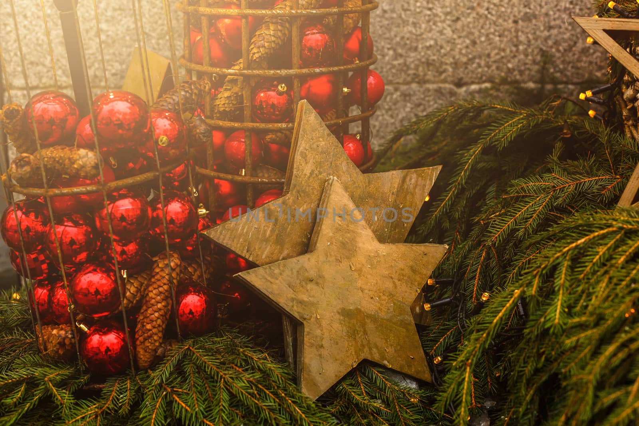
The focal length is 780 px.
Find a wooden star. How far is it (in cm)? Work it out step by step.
Position in the image: (306, 197)
Opposite edges: (205, 233), (435, 177)
Span in the image = sqrt((435 - 205)**2 + (233 - 177)**2) = 237 px
Actual span ~ 29.0 cm
Depth = focal length * actual span / span in the image = 780 * 29.0 / 237 = 95.4 cm
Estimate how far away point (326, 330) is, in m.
0.917
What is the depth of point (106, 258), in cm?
93.0
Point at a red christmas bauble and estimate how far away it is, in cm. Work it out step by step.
Position in the image: (120, 121)
Opposite edges: (118, 90), (122, 148)
Span in the image = sqrt((122 - 118)**2 + (148 - 90)**2) = 58 px
Actual span ~ 6.6 cm
Depth = focal length * actual span / span in the image = 780 * 6.6 / 58 = 88.8 cm
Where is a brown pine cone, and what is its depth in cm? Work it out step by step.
Position in the image: (156, 308)
Opposite edges: (140, 368), (171, 252)
Span in the image = sqrt((171 - 140)**2 + (368 - 252)**2) = 120 px
Actual span ~ 14.4 cm
Depth = focal length * actual span / span in the image = 780 * 14.4 / 120 = 93.6 cm
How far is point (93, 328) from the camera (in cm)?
91.6
